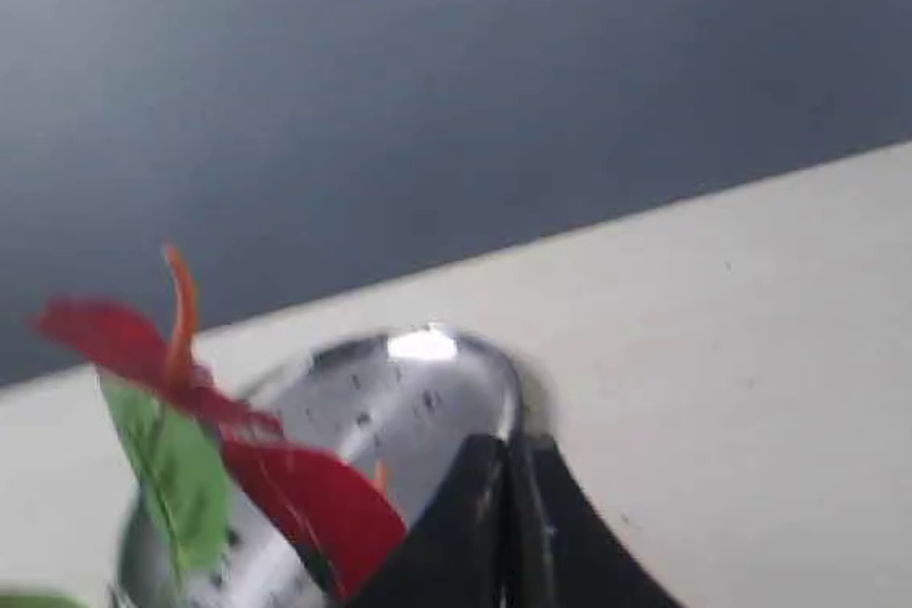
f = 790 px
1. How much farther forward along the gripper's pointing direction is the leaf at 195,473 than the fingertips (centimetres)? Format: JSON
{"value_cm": 19.4}
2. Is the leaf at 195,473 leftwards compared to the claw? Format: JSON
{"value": true}
